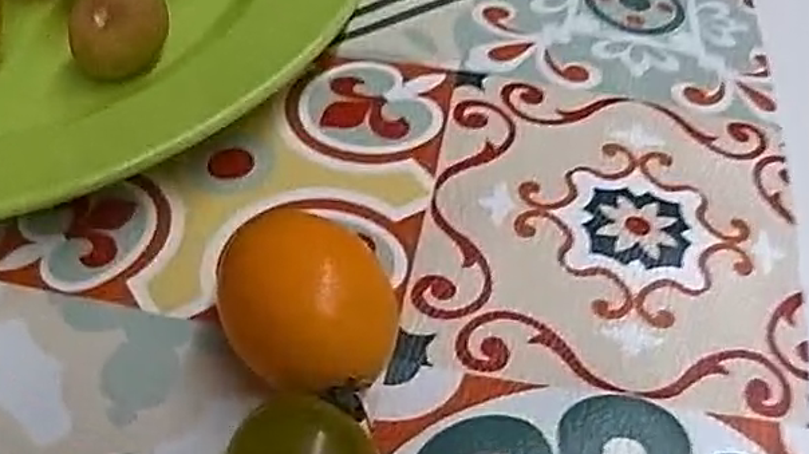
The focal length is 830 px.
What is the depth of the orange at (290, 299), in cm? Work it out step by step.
True span ≈ 3.4 cm
Edge pixels: (216, 299), (395, 299)
Span in the image = 395 - 216 = 179 px
Depth = focal length · true span / span in the image = 830 · 3.4 / 179 = 15.8 cm
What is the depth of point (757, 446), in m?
0.150
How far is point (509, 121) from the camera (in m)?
0.210
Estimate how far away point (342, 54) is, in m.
0.231
